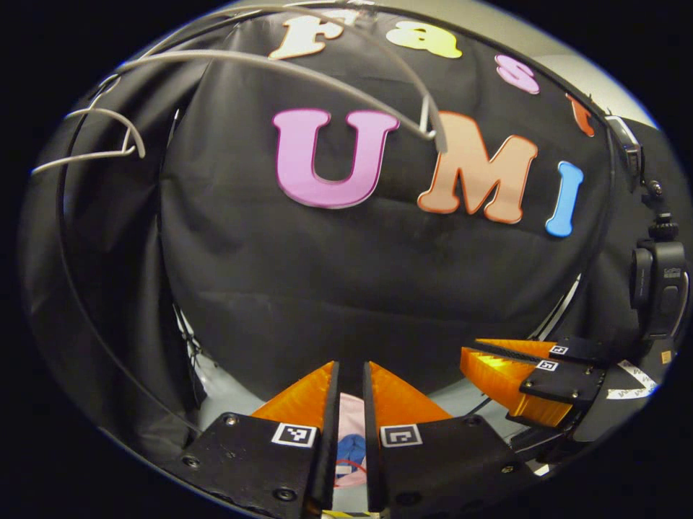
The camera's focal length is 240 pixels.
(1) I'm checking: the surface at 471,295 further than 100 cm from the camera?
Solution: No
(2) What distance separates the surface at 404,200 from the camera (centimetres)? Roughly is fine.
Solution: 52
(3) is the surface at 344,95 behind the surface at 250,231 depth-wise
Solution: No
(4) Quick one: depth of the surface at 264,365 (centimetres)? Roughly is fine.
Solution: 68
